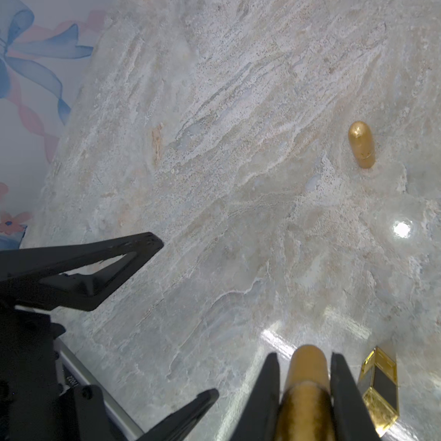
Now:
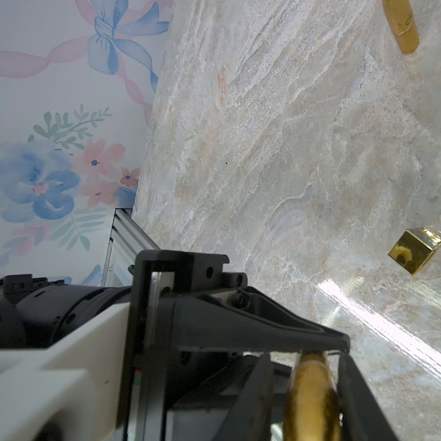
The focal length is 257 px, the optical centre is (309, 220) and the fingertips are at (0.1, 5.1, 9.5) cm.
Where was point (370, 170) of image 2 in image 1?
[325, 277]
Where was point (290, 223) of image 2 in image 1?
[232, 321]
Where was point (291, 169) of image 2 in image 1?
[237, 259]
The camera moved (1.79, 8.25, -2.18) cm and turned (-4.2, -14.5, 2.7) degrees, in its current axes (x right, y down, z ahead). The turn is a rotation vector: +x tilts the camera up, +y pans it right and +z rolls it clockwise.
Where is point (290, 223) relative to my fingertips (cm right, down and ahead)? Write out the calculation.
Same point in image 1: (232, 321)
Lens distortion: small, but non-square pixels can throw off triangulation
Depth by eye ~ 33.2 cm
Right of the camera = (x - centre x) * depth / focal length = (290 - 309) * 33.2 / 257 = -2.5 cm
Down from the camera = (y - centre y) * depth / focal length = (223 - 220) * 33.2 / 257 = 0.4 cm
Offset = (right, down, depth) - fingertips = (-2.5, 0.4, 33.2) - (0.1, 5.1, 9.5) = (-2.6, -4.7, 23.7) cm
If I closed now, would that point be between the fingertips? no
